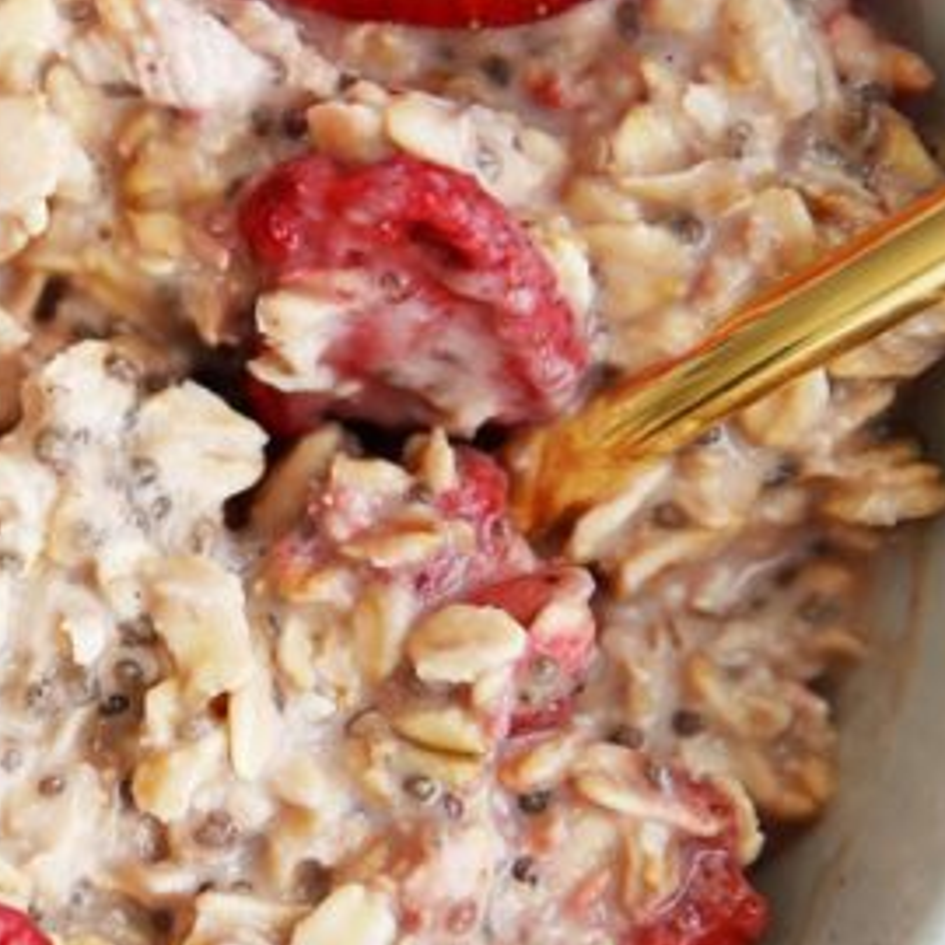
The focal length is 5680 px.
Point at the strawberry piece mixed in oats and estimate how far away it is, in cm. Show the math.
Pixel: (404, 299)
Edges: (239, 225), (582, 379)
Span in the image = √((582 − 239)² + (379 − 225)²) = 376 px
Actual span ≈ 2.0 cm
Distance from the camera = focal length × actual span ÷ span in the image = 5680 × 2.0 ÷ 376 = 30.2 cm
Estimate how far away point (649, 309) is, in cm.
29.9
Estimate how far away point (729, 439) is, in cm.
30.4
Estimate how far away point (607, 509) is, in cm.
30.2
